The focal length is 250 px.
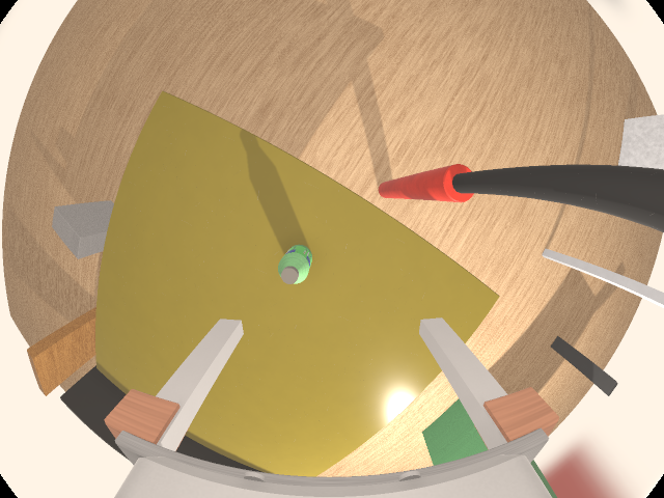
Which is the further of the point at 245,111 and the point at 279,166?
the point at 245,111

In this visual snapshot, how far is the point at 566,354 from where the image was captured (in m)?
1.345

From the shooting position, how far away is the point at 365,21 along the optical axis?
3.546ft

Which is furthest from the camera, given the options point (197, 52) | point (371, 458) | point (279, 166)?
point (371, 458)

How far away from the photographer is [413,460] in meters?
1.844

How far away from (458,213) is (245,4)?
6.503 ft

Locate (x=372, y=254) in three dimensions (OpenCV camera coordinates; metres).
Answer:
(0.093, 0.013, 0.560)

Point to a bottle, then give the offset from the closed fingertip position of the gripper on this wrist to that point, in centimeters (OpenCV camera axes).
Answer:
[295,265], offset (-6.6, -1.6, 30.8)

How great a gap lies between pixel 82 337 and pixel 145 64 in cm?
216.0

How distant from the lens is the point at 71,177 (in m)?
1.254

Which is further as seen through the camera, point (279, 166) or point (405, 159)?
point (405, 159)

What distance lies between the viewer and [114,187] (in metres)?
1.289

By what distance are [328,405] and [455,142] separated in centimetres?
144.7

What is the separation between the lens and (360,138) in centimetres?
125.4

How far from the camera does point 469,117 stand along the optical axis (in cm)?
121.0

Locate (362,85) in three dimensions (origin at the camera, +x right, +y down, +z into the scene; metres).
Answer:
(0.172, -0.916, 1.186)

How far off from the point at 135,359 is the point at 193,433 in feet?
1.292

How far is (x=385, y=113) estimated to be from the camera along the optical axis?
48.07 inches
